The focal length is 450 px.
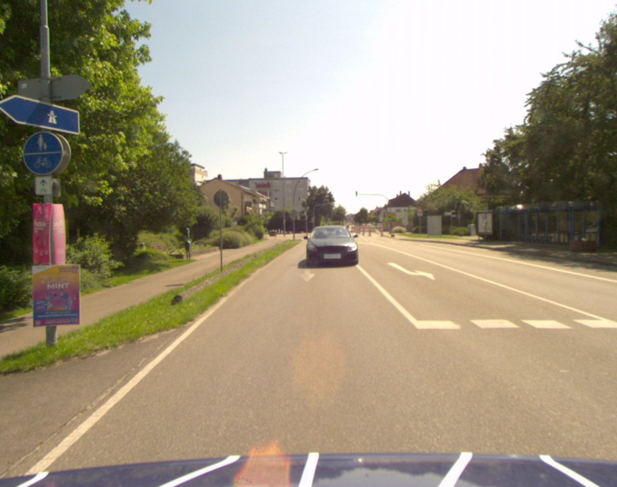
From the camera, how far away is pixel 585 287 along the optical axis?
11754 millimetres

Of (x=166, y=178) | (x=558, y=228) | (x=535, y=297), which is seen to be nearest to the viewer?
(x=535, y=297)

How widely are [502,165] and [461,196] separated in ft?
121

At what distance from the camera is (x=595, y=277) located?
44.9 feet

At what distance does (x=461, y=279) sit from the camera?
1283 cm

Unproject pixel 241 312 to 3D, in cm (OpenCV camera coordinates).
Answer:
(-128, 131, 874)

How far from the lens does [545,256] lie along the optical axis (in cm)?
2166

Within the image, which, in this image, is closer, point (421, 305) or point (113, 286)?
point (421, 305)

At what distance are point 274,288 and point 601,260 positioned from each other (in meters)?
14.3

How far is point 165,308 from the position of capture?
369 inches

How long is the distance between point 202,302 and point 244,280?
3.77 m

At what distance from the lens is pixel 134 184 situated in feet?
64.9

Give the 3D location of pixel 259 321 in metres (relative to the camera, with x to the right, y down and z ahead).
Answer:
(-0.83, 1.33, 7.83)

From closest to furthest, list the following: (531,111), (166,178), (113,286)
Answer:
(113,286)
(166,178)
(531,111)

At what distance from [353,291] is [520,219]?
29.5 metres

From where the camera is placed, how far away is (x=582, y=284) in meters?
12.2

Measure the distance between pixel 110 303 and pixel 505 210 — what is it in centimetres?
3004

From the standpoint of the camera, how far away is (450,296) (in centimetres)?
1002

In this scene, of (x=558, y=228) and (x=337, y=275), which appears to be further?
(x=558, y=228)

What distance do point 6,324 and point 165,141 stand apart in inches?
537

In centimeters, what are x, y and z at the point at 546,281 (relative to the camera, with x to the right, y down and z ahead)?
(676, 107, 1276)

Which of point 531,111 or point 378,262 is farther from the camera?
point 531,111

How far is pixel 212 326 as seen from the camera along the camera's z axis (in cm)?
762
